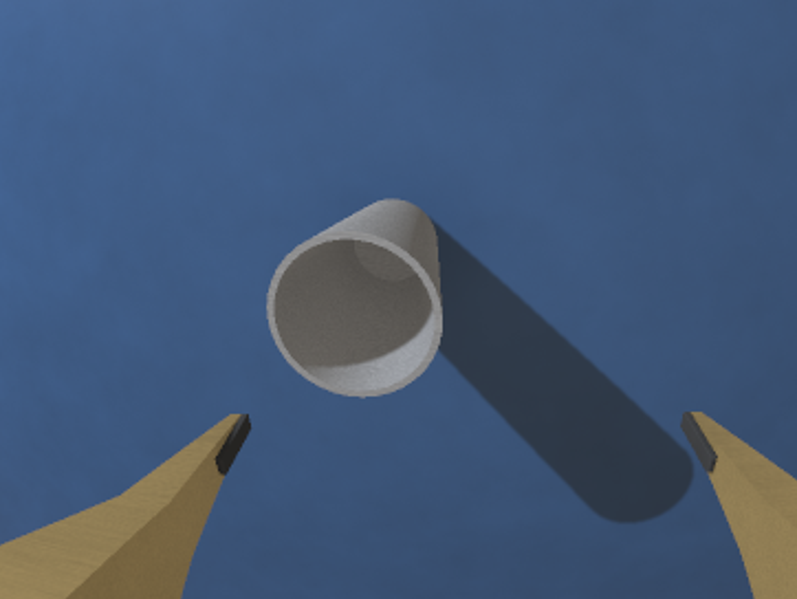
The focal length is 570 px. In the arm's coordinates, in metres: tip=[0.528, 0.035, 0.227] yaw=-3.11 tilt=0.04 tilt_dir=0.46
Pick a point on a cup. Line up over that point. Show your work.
Cup: pixel (362, 302)
Going straight down, the gripper lands at: (477, 218)
Error right in the picture ≈ -0.059 m
Error up in the picture ≈ -0.035 m
Picture right, in the arm's axes = (cos(yaw), sin(yaw)) = (cos(-3.11), sin(-3.11)) = (-1.000, -0.032)
Picture up, in the arm's axes = (-sin(yaw), cos(yaw)) = (0.032, -1.000)
Move = error right × picture right + error up × picture up = -0.059 × (-1.000, -0.032) + (-0.035) × (0.032, -1.000) = (0.058, 0.037) m
New position = tip + move = (0.528, 0.035) + (0.058, 0.037) = (0.586, 0.072) m
Distance to move = √(0.058² + 0.037²) = 0.069 m
Lined up before moving (within 0.02 m)? 0.069 ≥ 0.02, so no
